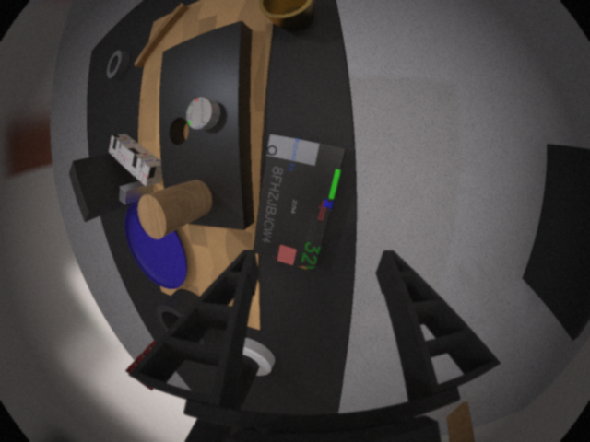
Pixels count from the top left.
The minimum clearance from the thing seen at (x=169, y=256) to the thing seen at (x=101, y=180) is 0.008 m.
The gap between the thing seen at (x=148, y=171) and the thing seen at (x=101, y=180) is 0.006 m.
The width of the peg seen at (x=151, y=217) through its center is 0.039 m.
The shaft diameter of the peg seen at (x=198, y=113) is 0.031 m.
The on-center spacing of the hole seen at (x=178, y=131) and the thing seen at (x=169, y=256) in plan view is 0.191 m.
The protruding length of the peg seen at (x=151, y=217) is 0.066 m.
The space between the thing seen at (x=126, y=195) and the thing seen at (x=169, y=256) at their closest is 0.006 m.
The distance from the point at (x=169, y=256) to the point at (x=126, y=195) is 0.117 m.
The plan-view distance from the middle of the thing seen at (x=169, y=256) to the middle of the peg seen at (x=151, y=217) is 0.153 m.
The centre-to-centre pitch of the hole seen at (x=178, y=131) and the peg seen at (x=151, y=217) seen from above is 0.077 m.
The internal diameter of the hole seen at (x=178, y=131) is 0.031 m.
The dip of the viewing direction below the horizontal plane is 66 deg.
